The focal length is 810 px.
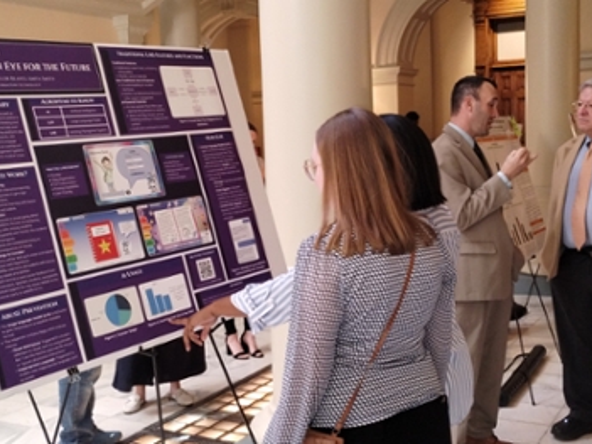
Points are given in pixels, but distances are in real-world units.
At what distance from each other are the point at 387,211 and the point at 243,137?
122 centimetres

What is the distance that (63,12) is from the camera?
795 cm

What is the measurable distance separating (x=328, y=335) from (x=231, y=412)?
2.84 metres

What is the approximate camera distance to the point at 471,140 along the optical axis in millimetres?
3270

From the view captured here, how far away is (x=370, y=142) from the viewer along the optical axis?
1.63 metres

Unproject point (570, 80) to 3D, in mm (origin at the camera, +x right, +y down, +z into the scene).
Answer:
(2166, -1116, 6337)

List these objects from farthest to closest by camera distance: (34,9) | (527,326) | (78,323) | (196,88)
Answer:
1. (34,9)
2. (527,326)
3. (196,88)
4. (78,323)

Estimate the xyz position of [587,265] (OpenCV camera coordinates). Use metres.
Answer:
(1.26, 0.19, 3.47)

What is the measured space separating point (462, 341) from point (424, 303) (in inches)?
16.8

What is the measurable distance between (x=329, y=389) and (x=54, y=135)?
1.04 meters

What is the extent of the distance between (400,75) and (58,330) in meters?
10.0

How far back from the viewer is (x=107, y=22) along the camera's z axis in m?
8.52

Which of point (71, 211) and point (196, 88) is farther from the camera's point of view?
point (196, 88)

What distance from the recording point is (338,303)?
5.19 feet

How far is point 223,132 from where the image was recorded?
106 inches

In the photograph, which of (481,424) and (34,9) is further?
(34,9)

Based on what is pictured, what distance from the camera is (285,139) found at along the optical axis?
303cm

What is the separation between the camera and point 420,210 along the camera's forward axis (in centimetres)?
187

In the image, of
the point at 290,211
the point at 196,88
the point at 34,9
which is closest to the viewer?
the point at 196,88

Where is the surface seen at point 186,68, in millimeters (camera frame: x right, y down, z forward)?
(-353, -494, 2615)

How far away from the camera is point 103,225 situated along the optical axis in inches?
87.4

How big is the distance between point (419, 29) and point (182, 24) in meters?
4.17

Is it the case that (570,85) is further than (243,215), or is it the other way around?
(570,85)
